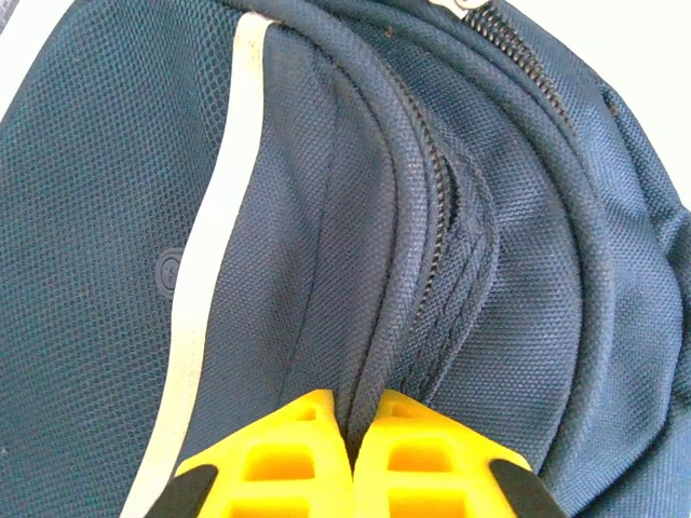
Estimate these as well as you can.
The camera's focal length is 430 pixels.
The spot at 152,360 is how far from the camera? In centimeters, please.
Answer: 11.8 cm
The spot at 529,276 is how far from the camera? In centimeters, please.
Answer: 9.1 cm
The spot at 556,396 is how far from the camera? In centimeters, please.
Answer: 9.0 cm
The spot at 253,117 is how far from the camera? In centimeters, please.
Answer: 10.6 cm
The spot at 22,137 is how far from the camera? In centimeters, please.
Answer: 12.1 cm
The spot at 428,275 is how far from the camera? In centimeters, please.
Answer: 8.3 cm
